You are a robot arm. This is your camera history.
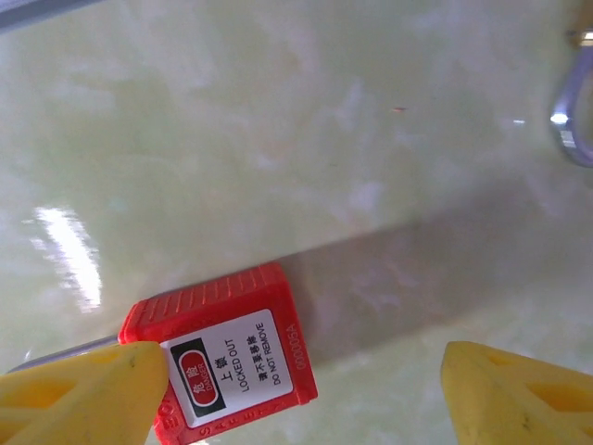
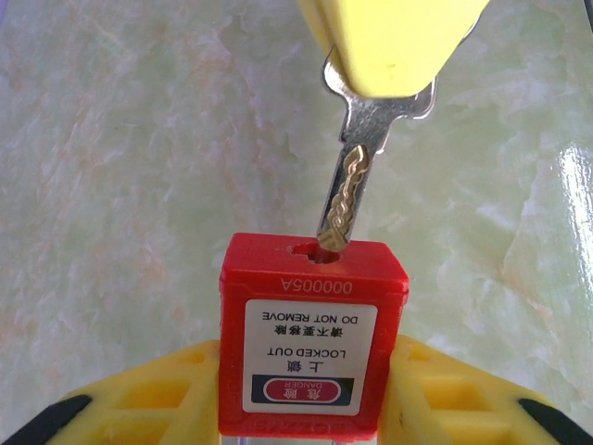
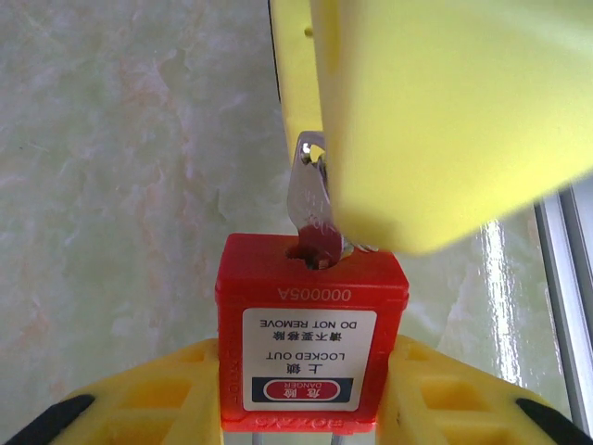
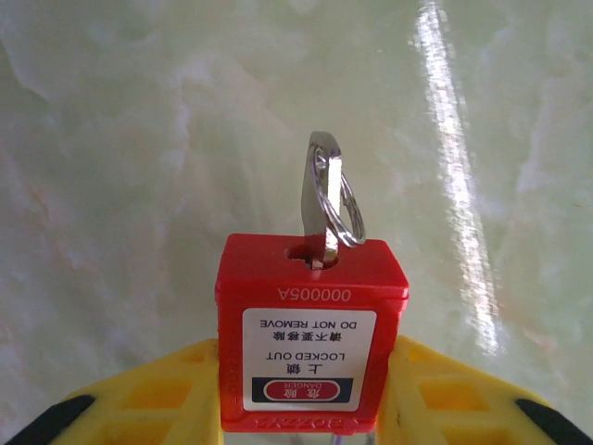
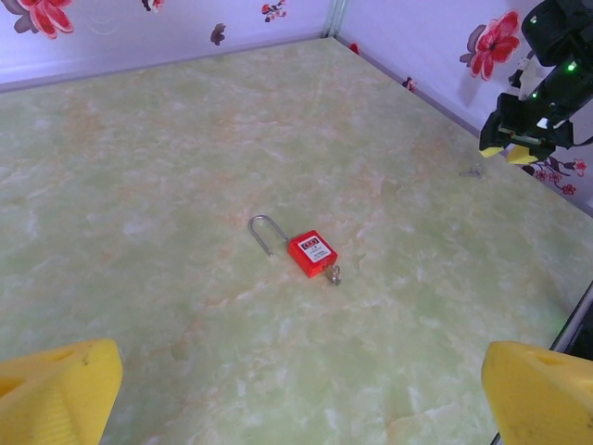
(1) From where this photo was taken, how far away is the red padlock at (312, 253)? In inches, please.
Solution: In camera coordinates, the red padlock at (312, 253) has a depth of 16.2 inches.
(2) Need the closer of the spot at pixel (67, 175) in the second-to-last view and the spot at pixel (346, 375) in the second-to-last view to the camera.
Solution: Of the spot at pixel (67, 175) in the second-to-last view and the spot at pixel (346, 375) in the second-to-last view, the lower depth value goes to the spot at pixel (346, 375) in the second-to-last view.
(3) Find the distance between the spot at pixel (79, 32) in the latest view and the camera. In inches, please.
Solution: The spot at pixel (79, 32) in the latest view lies at roughly 21.6 inches from the camera.
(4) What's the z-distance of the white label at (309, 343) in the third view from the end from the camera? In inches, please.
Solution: The photo places the white label at (309, 343) in the third view from the end at a depth of 3.0 inches.
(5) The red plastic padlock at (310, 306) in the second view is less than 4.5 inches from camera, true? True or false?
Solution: true
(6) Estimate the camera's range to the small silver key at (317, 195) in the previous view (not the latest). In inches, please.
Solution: The estimated depth of the small silver key at (317, 195) in the previous view (not the latest) from the camera is 3.0 inches.
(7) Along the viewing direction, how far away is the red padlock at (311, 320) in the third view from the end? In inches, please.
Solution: The estimated depth of the red padlock at (311, 320) in the third view from the end from the camera is 2.9 inches.
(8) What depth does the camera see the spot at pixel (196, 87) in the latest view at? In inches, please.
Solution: From where the picture was taken, the spot at pixel (196, 87) in the latest view is about 24.1 inches away.
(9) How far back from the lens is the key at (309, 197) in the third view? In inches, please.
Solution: Looking through the camera, the key at (309, 197) in the third view is about 3.0 inches away.
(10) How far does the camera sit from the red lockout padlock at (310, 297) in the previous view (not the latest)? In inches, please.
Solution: From the lens, the red lockout padlock at (310, 297) in the previous view (not the latest) is about 2.8 inches away.
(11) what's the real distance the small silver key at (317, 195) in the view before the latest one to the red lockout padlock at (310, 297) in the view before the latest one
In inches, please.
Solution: The actual distance between the small silver key at (317, 195) in the view before the latest one and the red lockout padlock at (310, 297) in the view before the latest one is close to 0.8 inches.
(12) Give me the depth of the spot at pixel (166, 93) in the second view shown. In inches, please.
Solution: The estimated depth of the spot at pixel (166, 93) in the second view shown from the camera is 14.8 inches.
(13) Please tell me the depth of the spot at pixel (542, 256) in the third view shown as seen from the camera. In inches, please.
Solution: Along the camera's viewing axis, the spot at pixel (542, 256) in the third view shown is 8.7 inches out.
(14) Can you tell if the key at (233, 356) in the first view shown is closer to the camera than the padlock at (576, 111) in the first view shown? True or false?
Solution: true
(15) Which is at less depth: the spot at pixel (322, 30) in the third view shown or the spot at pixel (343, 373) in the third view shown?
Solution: Of the spot at pixel (343, 373) in the third view shown and the spot at pixel (322, 30) in the third view shown, the one nearer the lens is the spot at pixel (322, 30) in the third view shown.
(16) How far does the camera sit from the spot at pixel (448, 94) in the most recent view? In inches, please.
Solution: Looking through the camera, the spot at pixel (448, 94) in the most recent view is about 29.8 inches away.
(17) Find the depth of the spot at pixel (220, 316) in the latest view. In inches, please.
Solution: The camera is separated from the spot at pixel (220, 316) in the latest view by 14.3 inches.
